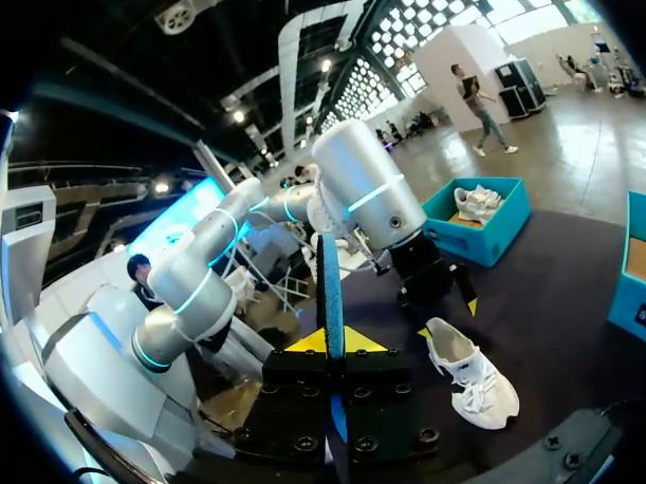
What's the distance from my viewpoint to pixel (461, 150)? 369 centimeters, roughly.
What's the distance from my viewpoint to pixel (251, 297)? 423 centimeters, roughly.
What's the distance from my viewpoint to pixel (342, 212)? 32 centimeters, roughly.
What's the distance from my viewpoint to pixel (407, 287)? 30 centimeters, roughly.
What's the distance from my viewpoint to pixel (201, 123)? 531 centimeters, roughly.
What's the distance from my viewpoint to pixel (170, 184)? 550 centimeters, roughly.
